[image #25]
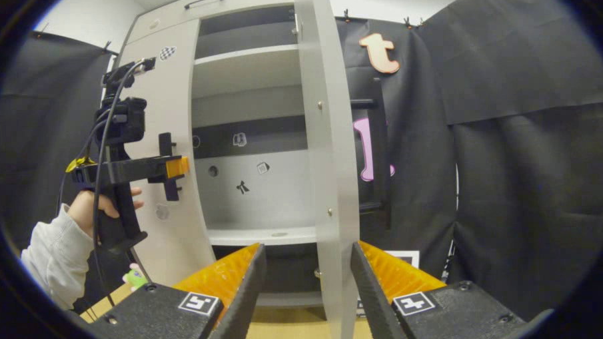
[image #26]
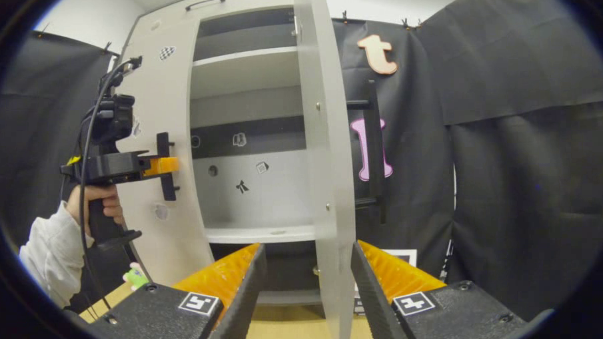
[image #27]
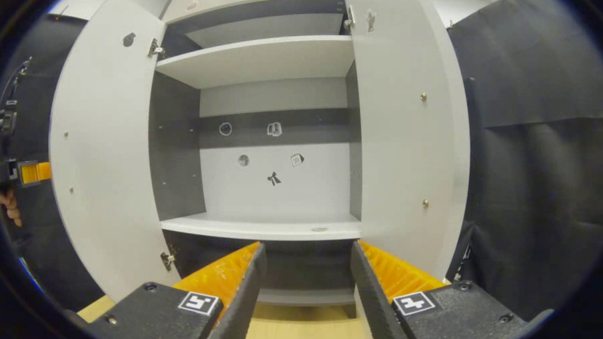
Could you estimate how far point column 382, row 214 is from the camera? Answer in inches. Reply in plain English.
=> 9.9 inches, roughly.
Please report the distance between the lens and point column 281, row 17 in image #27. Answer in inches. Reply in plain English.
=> Estimated at 15.5 inches.
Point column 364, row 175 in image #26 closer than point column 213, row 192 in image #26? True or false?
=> false
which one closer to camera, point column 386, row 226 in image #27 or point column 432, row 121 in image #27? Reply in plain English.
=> That would be point column 432, row 121 in image #27.
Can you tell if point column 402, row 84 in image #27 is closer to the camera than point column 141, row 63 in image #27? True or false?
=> true
